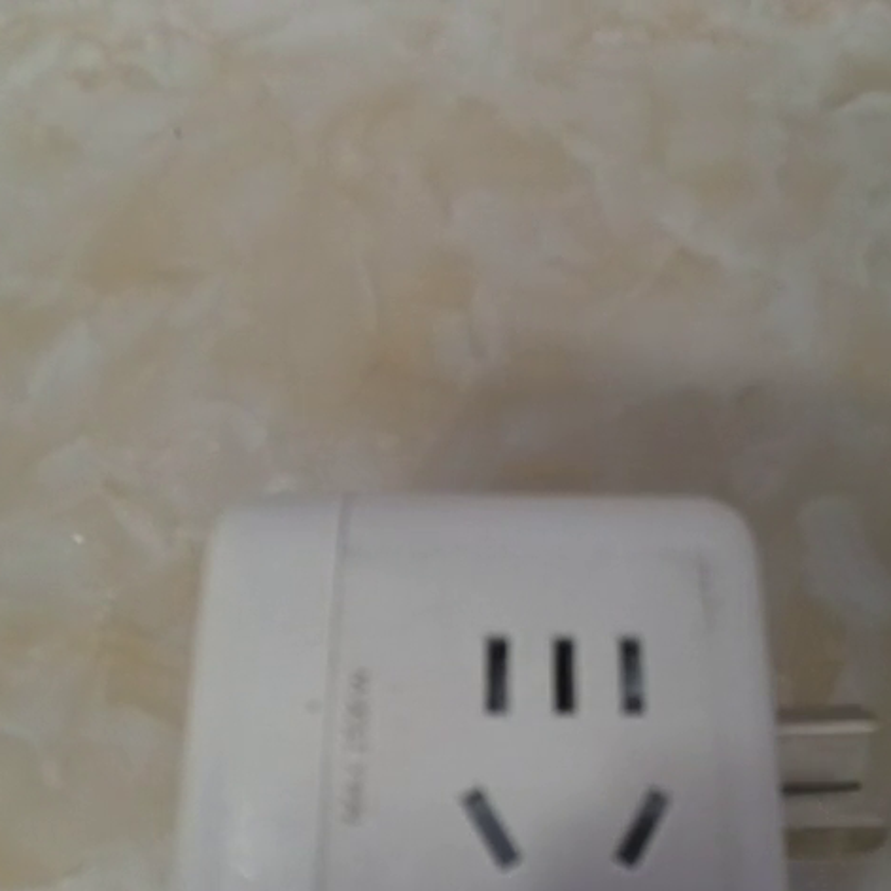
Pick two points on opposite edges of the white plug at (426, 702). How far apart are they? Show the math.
Actual span ≈ 5.4 cm
Edges: (193, 702), (772, 702)
Span in the image = 772 − 193 = 579 px
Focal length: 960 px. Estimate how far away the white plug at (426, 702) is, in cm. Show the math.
Distance = focal length × actual span ÷ span in the image = 960 × 5.4 ÷ 579 = 9.0 cm
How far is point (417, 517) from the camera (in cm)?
9.5
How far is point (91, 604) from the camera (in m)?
0.166
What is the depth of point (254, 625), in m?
0.087
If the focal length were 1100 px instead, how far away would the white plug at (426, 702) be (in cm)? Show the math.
Distance = focal length × actual span ÷ span in the image = 1100 × 5.4 ÷ 579 = 10.3 cm
